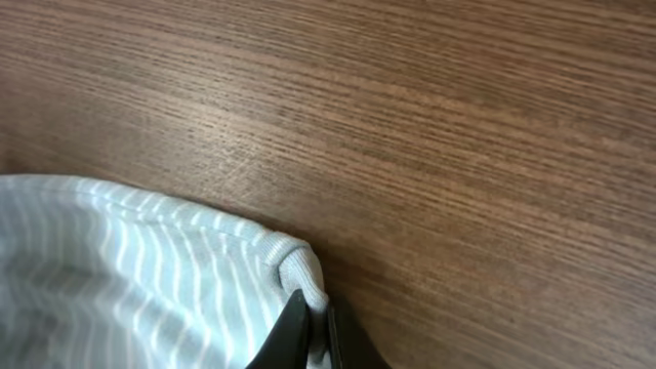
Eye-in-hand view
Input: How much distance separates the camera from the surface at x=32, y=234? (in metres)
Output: ~0.156 metres
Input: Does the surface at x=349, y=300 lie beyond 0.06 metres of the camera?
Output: yes
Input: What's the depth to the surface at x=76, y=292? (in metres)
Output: ~0.149 metres
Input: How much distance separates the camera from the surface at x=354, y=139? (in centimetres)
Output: ~12.2 centimetres
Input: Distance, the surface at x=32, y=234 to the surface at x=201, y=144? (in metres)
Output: ~0.098 metres
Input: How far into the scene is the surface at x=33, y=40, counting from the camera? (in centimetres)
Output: ~16.5 centimetres
